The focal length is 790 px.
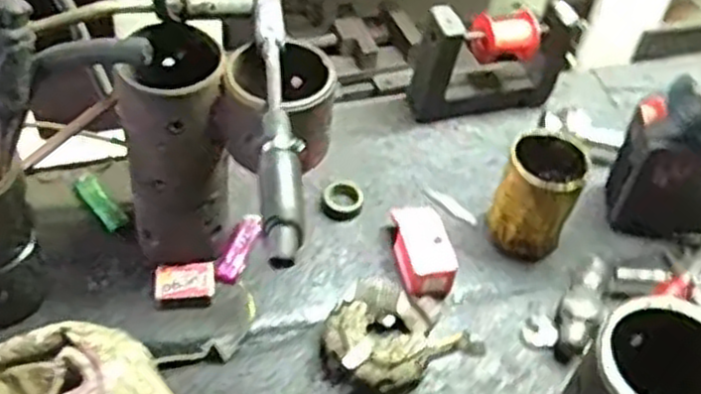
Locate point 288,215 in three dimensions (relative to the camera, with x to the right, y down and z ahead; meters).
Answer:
(-0.041, 0.012, 0.516)

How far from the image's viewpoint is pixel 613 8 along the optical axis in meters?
1.14

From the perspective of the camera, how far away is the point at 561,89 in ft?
3.18

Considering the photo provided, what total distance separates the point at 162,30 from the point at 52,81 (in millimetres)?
157

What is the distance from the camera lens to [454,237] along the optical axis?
2.665 ft

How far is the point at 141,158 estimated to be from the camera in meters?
0.67

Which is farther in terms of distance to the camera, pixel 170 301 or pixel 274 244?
pixel 170 301

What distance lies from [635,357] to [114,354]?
1.445 feet

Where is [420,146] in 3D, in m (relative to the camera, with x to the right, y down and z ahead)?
(0.081, -0.059, 0.926)

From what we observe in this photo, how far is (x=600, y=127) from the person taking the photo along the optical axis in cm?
91.0

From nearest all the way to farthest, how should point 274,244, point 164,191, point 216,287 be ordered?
point 274,244
point 164,191
point 216,287

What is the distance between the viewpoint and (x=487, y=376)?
0.73 metres

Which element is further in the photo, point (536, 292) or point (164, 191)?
point (536, 292)

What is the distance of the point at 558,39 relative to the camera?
885 millimetres

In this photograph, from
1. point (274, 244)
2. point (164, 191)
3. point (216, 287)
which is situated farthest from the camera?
point (216, 287)

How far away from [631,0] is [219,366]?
2.603 feet

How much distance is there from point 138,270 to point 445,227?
306mm

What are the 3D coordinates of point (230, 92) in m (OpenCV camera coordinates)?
(-0.096, -0.083, 0.625)

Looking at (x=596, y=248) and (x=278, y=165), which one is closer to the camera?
(x=278, y=165)

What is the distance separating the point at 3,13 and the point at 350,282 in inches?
16.18

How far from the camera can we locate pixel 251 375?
0.71 metres

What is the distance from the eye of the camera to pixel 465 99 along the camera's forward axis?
0.93 m

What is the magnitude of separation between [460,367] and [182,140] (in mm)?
326
